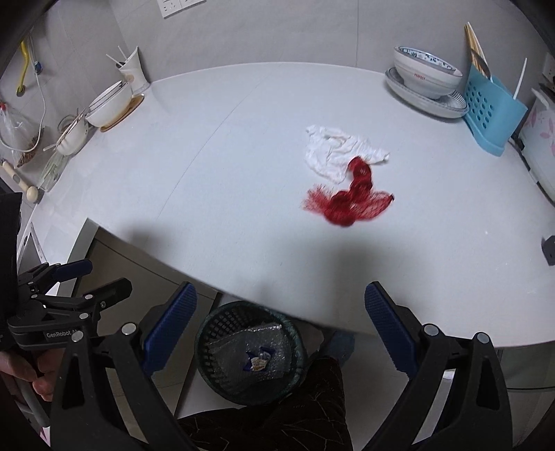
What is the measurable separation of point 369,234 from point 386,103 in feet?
0.921

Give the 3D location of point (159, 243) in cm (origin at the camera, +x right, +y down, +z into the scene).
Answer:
(-15.0, 2.2, 23.2)

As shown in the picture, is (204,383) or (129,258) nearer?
(129,258)

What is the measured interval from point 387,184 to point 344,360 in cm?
87.8

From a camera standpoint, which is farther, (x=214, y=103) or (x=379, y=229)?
(x=214, y=103)

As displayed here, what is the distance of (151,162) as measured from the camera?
0.311 m

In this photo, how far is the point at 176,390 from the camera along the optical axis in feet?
2.298

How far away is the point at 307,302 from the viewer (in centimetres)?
18.4

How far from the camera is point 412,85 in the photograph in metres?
0.292

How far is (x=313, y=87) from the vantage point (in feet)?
1.179

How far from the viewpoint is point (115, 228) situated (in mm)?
255

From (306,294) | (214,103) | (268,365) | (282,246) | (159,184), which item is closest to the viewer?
(306,294)

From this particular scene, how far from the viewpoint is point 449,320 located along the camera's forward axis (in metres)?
0.151

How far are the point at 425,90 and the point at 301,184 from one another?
0.329 metres

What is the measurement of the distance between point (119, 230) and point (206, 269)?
0.566ft

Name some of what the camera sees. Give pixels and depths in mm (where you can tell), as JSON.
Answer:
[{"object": "cup", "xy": [134, 69]}, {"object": "crumpled white paper towel", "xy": [338, 151], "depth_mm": 245}, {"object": "red mesh bag", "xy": [349, 201]}, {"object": "blue wrapper", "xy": [258, 361], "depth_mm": 508}, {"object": "white countertop", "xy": [243, 173], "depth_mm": 264}, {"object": "blue utensil caddy", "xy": [493, 104]}]

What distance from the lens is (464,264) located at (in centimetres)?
17.3

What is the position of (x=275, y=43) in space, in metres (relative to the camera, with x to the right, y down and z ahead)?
(-0.018, -0.471, 0.404)
